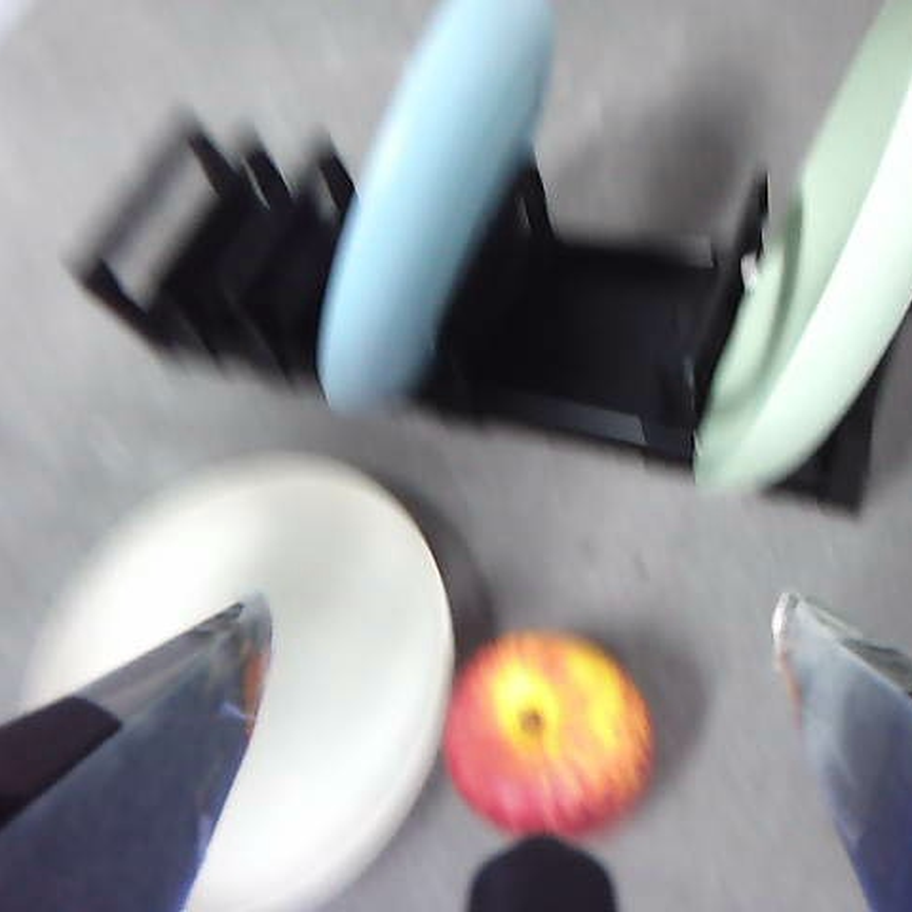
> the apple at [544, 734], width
7.0 centimetres
